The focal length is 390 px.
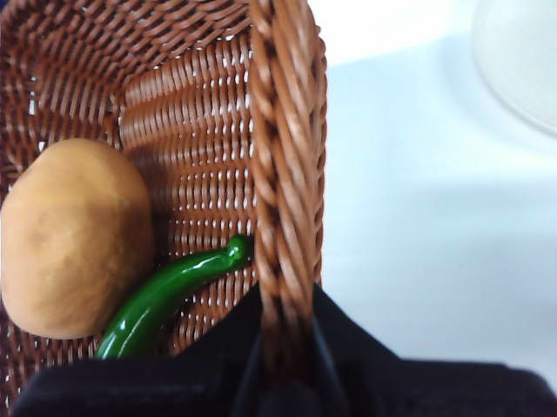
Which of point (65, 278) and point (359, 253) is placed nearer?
point (65, 278)

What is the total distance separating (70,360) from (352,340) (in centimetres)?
20.9

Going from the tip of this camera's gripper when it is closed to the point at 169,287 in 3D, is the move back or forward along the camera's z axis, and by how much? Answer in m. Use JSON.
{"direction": "forward", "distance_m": 0.060}

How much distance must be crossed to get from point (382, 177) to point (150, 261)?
0.179 metres

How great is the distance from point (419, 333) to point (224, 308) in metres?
0.135

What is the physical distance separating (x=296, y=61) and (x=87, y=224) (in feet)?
0.429

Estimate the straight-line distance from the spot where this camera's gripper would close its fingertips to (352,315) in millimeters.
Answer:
165

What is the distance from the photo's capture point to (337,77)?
1.149 ft

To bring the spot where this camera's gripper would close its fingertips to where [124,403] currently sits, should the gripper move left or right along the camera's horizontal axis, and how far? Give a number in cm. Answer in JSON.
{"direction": "left", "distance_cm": 2.3}

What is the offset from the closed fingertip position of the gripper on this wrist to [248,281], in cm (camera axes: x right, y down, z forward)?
(-1.8, 0.5, 6.0)

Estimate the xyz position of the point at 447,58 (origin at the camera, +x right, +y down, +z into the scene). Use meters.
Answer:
(0.128, -0.117, 0.310)

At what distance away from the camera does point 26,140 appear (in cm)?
22.8

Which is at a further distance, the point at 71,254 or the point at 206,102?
the point at 206,102

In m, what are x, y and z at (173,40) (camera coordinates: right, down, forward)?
(-0.058, -0.087, 0.204)

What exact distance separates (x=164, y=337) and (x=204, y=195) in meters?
0.081

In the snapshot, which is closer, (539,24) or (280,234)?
(280,234)

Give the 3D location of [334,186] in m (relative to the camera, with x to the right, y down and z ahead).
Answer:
(0.039, -0.017, 0.314)

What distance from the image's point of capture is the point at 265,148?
99 millimetres

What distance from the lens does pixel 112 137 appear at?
24.6 cm

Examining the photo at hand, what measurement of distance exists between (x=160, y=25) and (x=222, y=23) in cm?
3.4

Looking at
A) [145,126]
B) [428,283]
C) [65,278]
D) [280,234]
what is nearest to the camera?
[280,234]

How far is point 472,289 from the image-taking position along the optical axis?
24.8 centimetres

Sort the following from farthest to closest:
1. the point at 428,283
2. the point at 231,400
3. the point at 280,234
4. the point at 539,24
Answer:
1. the point at 539,24
2. the point at 428,283
3. the point at 280,234
4. the point at 231,400

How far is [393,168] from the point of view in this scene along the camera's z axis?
0.979 feet

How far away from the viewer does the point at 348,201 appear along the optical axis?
1.000 ft

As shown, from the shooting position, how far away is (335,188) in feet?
1.029

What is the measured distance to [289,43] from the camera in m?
0.097
